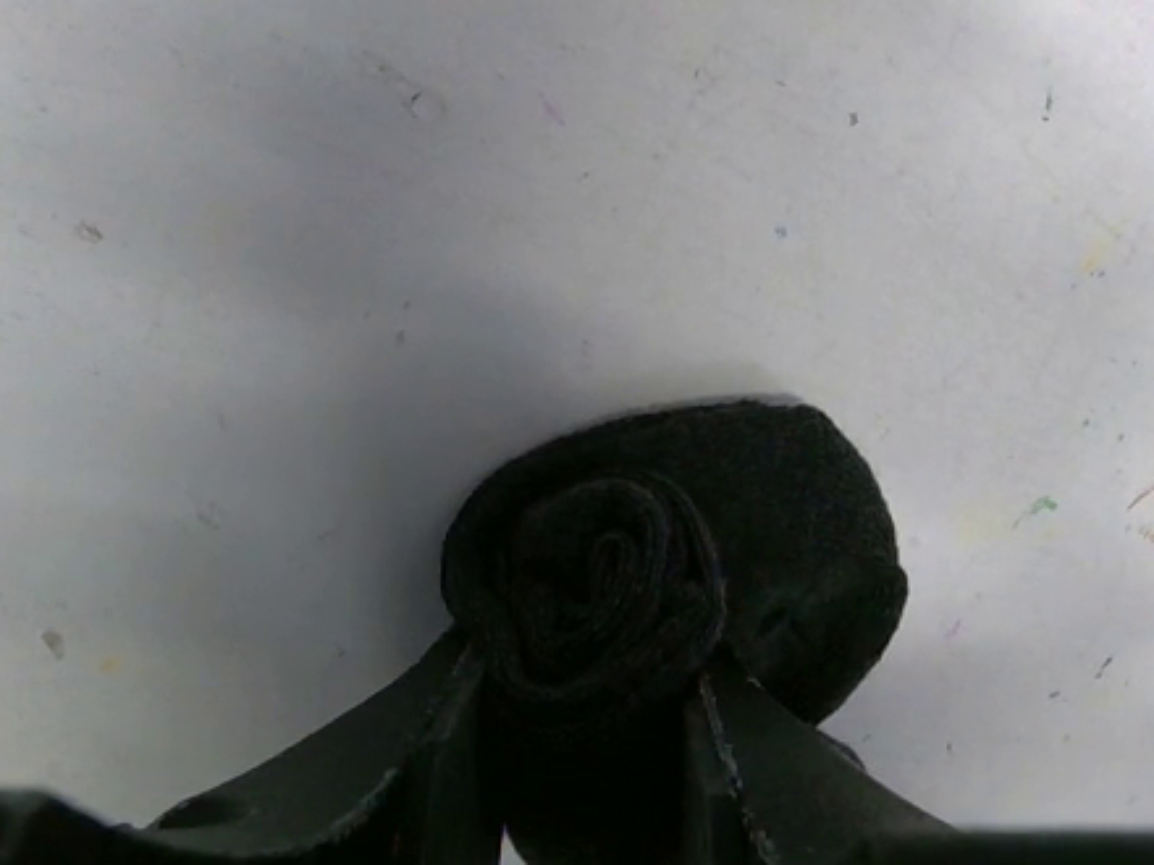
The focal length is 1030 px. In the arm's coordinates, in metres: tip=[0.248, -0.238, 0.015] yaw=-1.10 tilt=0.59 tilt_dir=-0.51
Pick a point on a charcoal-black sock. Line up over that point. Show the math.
Charcoal-black sock: pixel (601, 554)
Going straight down, the gripper lands at: (568, 592)
Offset right in the picture ≈ -0.003 m
Offset up in the picture ≈ 0.019 m
Picture right, in the arm's axes = (cos(yaw), sin(yaw)) = (cos(-1.10), sin(-1.10)) = (0.454, -0.891)
Picture up, in the arm's axes = (-sin(yaw), cos(yaw)) = (0.891, 0.454)
Move = offset right × picture right + offset up × picture up = -0.003 × (0.454, -0.891) + 0.019 × (0.891, 0.454) = (0.016, 0.011) m
Goal = tip + move = (0.248, -0.238) + (0.016, 0.011) = (0.264, -0.227) m
Length of the move = √(0.016² + 0.011²) = 0.019 m
Lined up already (within 0.02 m)? 0.019 < 0.02, so yes
